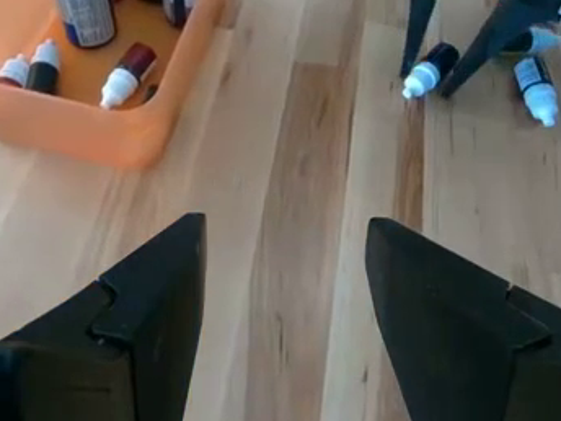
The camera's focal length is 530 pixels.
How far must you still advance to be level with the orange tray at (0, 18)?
Approx. 238 mm.

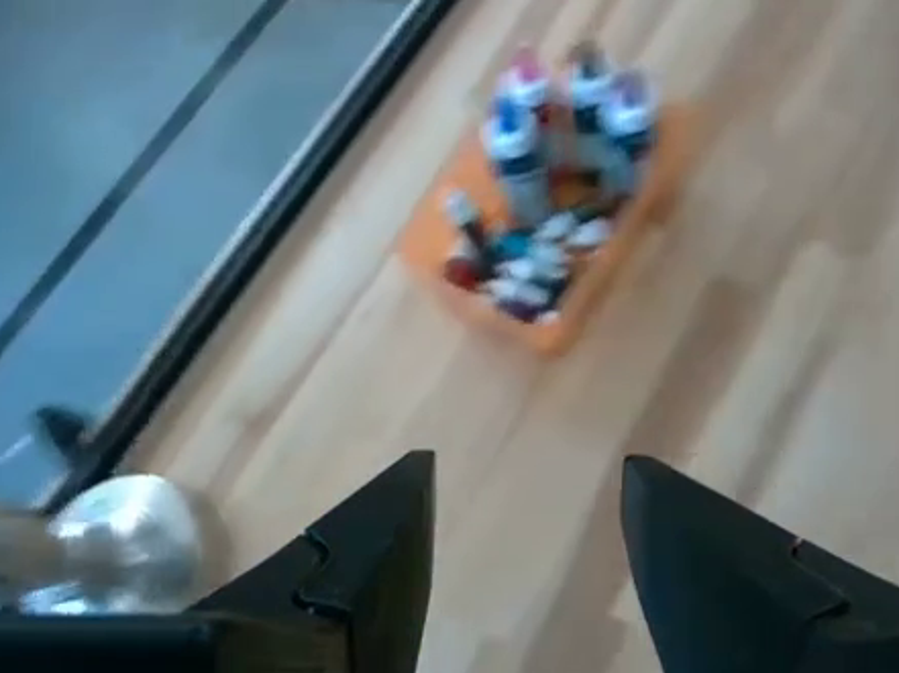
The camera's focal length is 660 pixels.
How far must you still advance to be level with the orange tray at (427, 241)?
Approx. 370 mm.

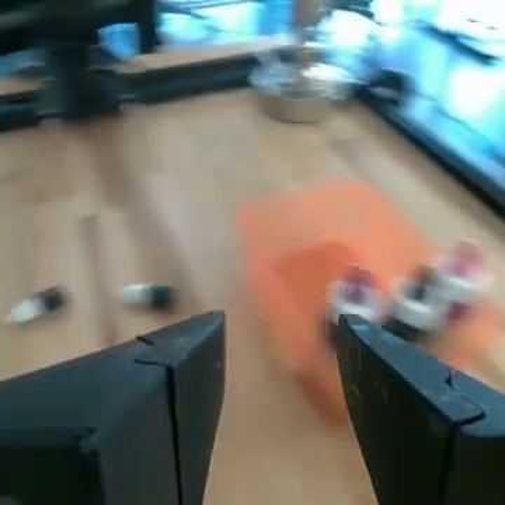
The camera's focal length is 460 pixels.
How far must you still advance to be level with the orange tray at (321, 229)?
Approx. 346 mm.

